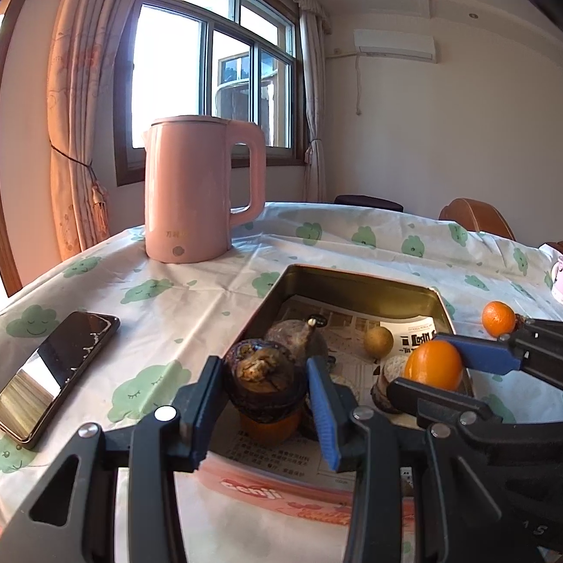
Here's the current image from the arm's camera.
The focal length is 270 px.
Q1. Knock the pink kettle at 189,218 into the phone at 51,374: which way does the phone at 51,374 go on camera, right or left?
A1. left

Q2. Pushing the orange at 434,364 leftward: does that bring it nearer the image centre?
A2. yes

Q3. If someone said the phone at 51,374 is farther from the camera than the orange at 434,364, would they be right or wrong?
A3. right

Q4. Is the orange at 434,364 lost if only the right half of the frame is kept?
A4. no

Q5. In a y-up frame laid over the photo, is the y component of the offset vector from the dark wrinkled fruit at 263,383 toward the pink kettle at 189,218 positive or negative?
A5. positive

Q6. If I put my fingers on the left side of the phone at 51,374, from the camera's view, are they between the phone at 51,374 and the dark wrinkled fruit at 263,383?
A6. no

